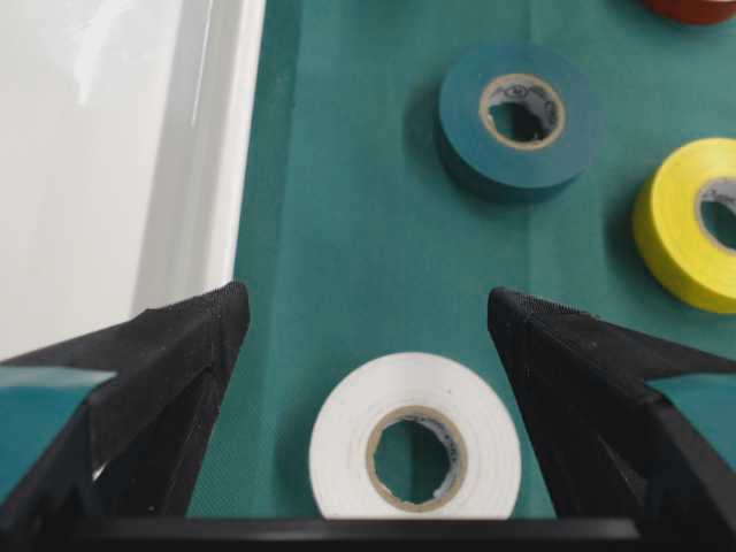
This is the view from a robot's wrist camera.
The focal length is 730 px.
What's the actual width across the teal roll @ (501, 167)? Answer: about 0.069 m
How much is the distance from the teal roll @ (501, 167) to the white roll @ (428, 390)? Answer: about 0.099 m
